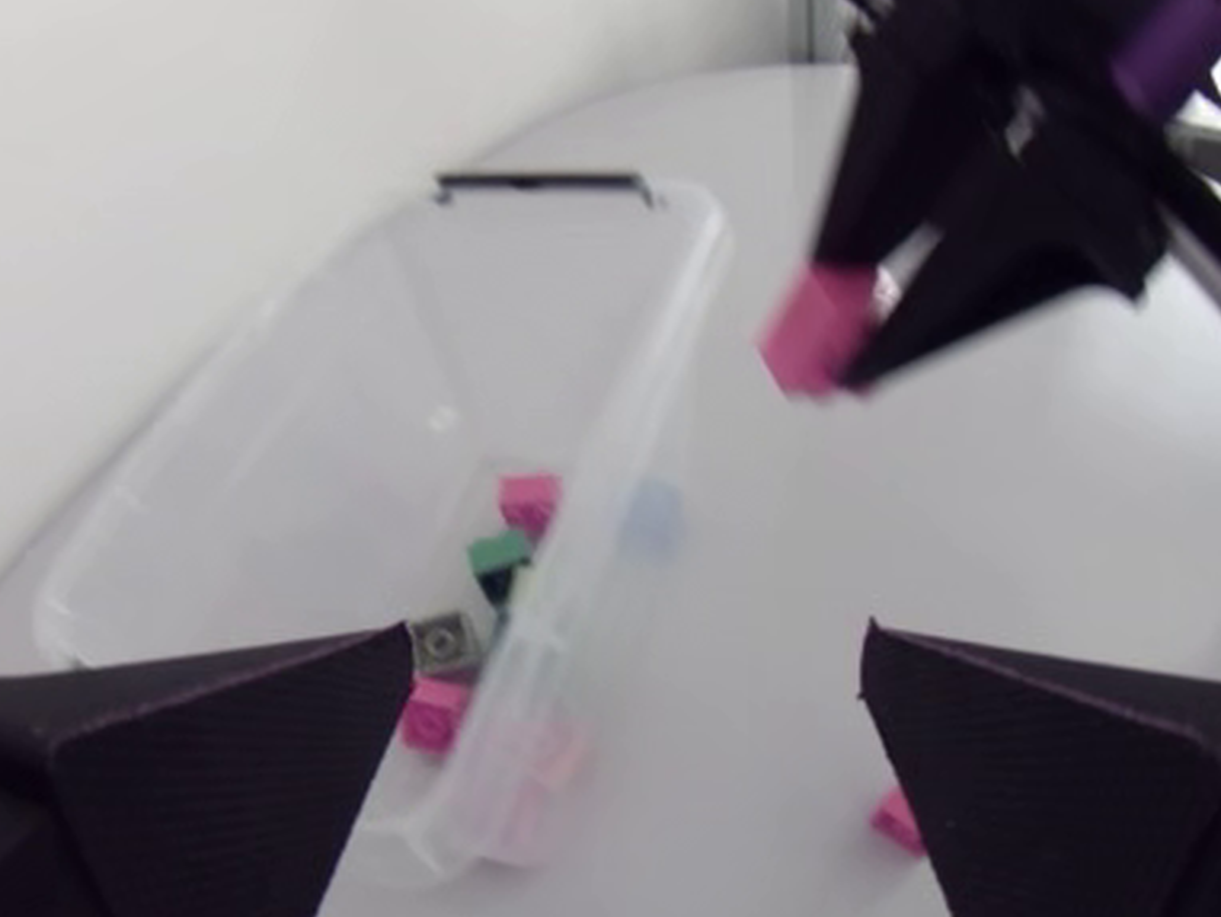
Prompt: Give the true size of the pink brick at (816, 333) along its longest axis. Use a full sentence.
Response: The actual length of the pink brick at (816, 333) is close to 3.7 centimetres.

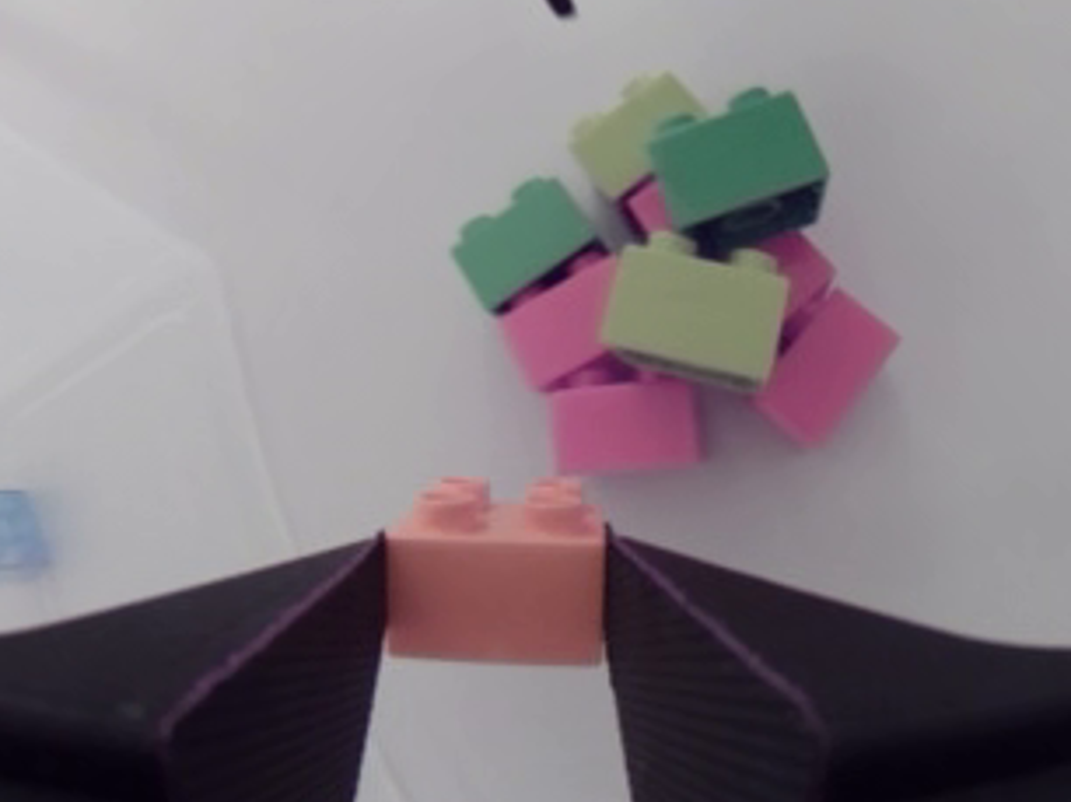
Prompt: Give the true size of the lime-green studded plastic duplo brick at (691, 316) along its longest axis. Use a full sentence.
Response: The actual length of the lime-green studded plastic duplo brick at (691, 316) is close to 3.1 centimetres.

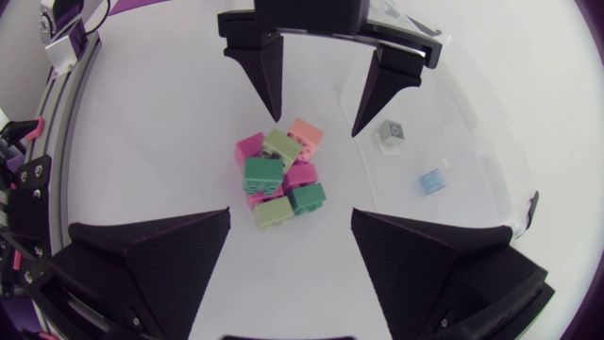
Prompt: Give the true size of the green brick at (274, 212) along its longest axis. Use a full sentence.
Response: The actual length of the green brick at (274, 212) is close to 3.5 centimetres.

